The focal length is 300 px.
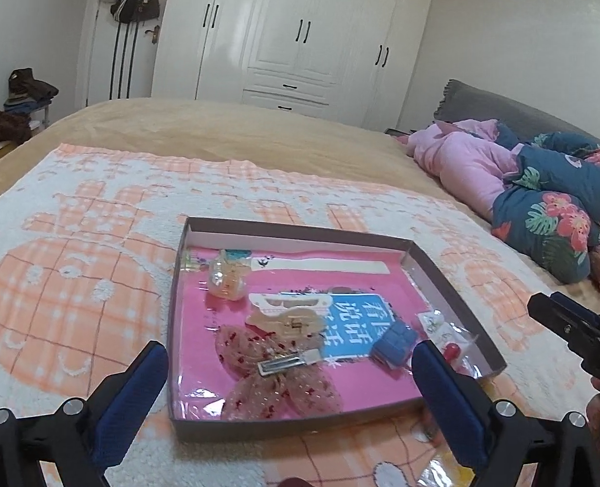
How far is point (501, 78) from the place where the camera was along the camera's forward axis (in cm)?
156.4

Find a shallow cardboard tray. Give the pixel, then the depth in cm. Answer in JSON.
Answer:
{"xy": [454, 293], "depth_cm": 32.1}

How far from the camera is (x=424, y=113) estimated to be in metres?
2.444

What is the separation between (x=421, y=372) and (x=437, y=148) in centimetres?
109.4

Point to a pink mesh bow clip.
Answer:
(279,376)

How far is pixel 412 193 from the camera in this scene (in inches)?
29.82

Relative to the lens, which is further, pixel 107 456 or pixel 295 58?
pixel 295 58

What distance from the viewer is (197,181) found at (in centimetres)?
47.5

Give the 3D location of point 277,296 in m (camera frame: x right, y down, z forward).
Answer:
(-0.019, 0.044, 0.250)

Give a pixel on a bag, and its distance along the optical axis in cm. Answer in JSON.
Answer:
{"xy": [446, 476], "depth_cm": 15.4}

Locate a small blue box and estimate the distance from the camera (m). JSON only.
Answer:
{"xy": [393, 342], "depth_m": 0.242}

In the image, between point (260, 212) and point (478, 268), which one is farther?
point (478, 268)

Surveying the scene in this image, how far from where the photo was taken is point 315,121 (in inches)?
58.38

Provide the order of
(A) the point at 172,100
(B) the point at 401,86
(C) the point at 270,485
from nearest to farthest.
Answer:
(C) the point at 270,485 < (A) the point at 172,100 < (B) the point at 401,86

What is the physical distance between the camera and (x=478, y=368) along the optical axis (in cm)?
25.7

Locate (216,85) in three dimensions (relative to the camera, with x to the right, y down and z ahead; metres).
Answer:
(-0.686, -1.353, 2.223)

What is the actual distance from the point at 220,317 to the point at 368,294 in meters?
0.167

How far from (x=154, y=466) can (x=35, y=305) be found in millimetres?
183

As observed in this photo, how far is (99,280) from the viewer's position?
236mm

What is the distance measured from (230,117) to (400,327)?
1.055 meters

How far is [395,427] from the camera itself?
7.57 inches
